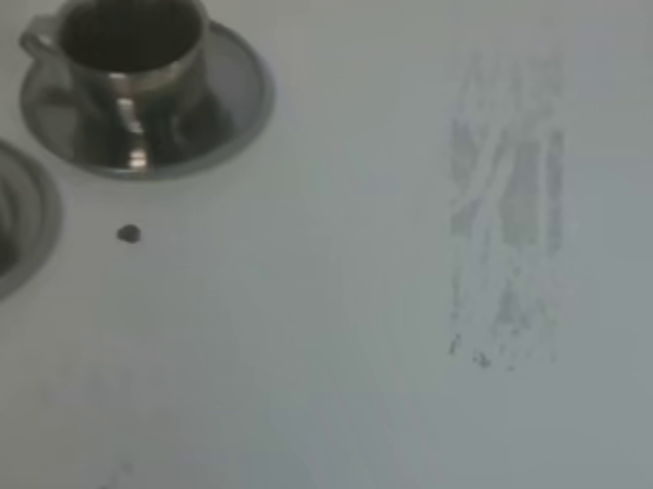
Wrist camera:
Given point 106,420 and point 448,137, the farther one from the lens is point 448,137.
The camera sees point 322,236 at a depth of 473 mm.
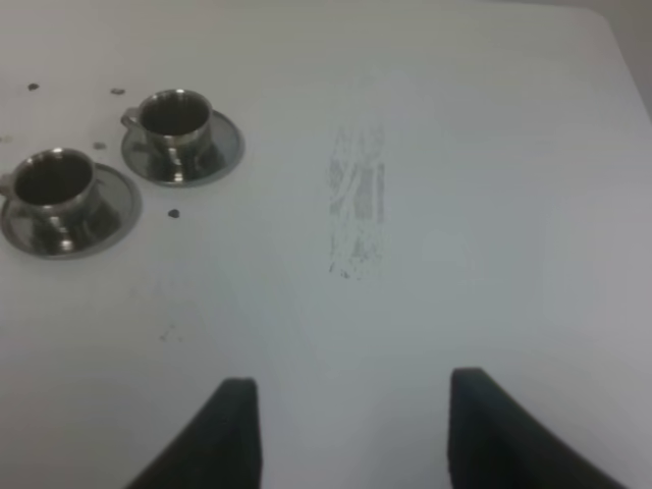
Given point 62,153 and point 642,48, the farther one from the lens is point 642,48.
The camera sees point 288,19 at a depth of 643 mm.
